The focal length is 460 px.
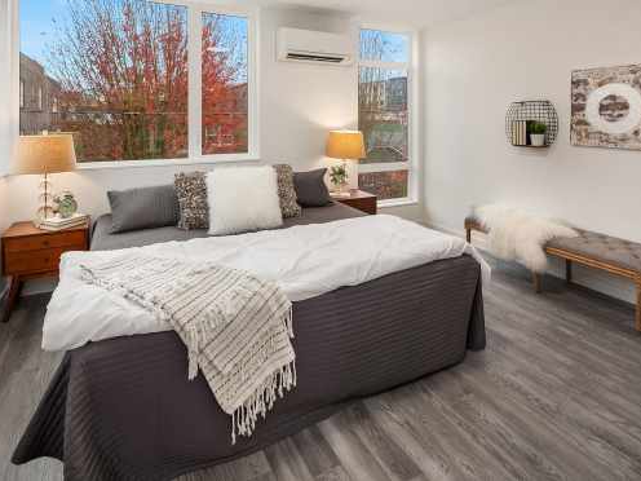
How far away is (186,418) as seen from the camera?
5.44 ft

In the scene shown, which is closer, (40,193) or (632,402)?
(632,402)

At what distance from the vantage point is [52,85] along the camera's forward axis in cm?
355

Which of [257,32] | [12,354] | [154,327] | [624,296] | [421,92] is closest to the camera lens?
[154,327]

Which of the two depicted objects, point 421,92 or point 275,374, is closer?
point 275,374

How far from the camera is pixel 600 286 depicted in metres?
3.63

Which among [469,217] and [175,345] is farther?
[469,217]

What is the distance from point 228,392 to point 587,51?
366 cm

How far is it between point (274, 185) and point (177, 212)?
0.71 meters

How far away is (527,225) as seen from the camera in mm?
3608

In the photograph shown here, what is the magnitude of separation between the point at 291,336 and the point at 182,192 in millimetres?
1723

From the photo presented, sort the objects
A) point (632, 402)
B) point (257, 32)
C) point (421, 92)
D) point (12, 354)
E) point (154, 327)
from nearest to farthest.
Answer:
point (154, 327), point (632, 402), point (12, 354), point (257, 32), point (421, 92)

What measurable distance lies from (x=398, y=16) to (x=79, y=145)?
3331 mm

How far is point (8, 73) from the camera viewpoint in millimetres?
3265

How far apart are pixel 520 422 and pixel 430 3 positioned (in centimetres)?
374

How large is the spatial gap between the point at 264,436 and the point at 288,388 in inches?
9.0

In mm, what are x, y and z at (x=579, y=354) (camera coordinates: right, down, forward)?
(1480, 654, 2650)

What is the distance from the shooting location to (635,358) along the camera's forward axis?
2606mm

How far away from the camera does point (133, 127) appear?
12.7 feet

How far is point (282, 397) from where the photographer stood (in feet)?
6.12

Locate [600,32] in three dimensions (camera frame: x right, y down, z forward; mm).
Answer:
(2088, -1549, 3466)

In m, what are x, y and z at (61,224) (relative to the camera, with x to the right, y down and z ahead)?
(-1.82, -0.11, 3.21)

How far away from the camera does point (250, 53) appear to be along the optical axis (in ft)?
14.2
